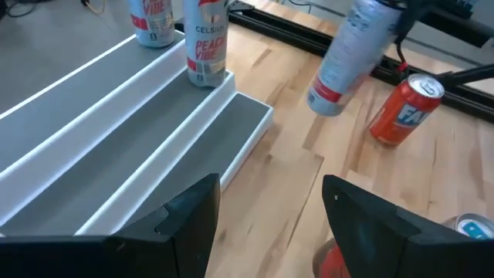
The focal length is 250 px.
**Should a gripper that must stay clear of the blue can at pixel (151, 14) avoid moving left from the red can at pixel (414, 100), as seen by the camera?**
yes

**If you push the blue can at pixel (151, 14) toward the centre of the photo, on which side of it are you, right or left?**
left

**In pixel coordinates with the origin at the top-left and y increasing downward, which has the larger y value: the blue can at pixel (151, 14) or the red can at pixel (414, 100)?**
the red can

